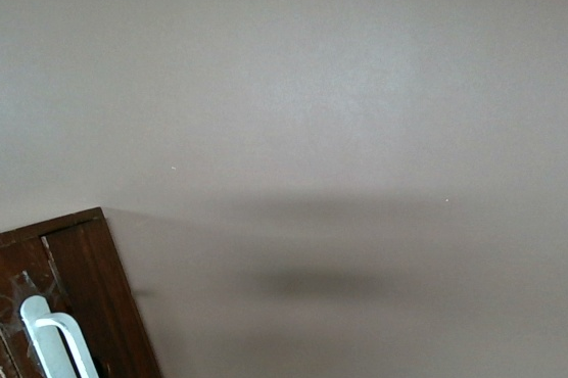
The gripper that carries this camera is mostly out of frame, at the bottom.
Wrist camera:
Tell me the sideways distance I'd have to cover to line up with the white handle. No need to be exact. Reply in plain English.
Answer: 21 cm to the left, more or less.
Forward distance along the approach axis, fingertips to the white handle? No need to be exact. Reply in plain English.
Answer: Still 21 cm.
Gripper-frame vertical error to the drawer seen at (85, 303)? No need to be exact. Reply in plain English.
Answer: It's 6 cm down in the gripper's frame.
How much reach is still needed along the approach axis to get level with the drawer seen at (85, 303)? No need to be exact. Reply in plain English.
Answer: I'd say 28 cm.
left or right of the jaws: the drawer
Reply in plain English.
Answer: Left, as far as I can tell.
